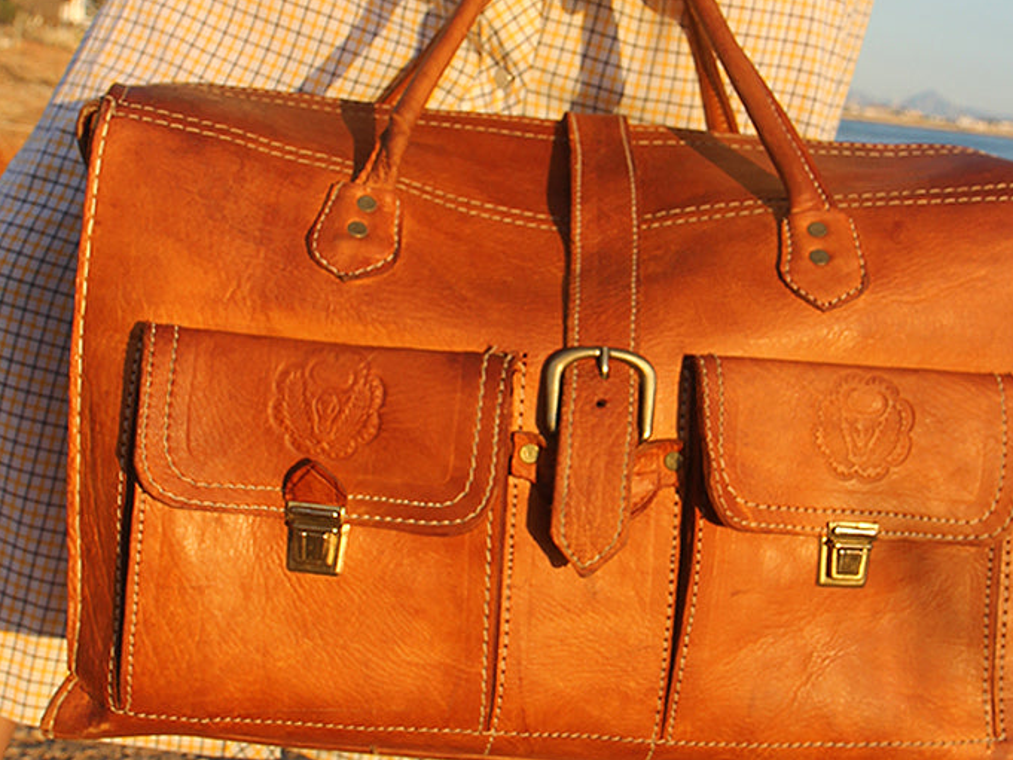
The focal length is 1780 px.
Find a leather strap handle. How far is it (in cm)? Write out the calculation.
Location: (711, 45)
Edge pixels: (377, 134), (815, 168)
Size in pixels = sqrt((815 - 377)^2 + (168 - 134)^2) = 439 px
Actual size: about 22.7 cm
Distance from the camera = focal length * actual size / size in pixels = 1780 * 22.7 / 439 = 92.0 cm
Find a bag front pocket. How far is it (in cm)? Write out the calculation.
Location: (311, 539)
Edge pixels: (304, 738), (323, 347)
Size in pixels = sqrt((323 - 304)^2 + (738 - 347)^2) = 391 px
Actual size: about 19.2 cm
Distance from the camera = focal length * actual size / size in pixels = 1780 * 19.2 / 391 = 87.4 cm
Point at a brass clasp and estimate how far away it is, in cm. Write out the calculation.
Location: (603, 362)
Edge pixels: (542, 377), (653, 384)
Size in pixels = sqrt((653 - 542)^2 + (384 - 377)^2) = 111 px
Actual size: about 5.5 cm
Distance from the camera = focal length * actual size / size in pixels = 1780 * 5.5 / 111 = 88.2 cm
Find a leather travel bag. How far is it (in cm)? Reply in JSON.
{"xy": [571, 432], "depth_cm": 86.9}
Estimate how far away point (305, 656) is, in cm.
88.2
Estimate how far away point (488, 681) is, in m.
0.892
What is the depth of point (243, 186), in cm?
89.4
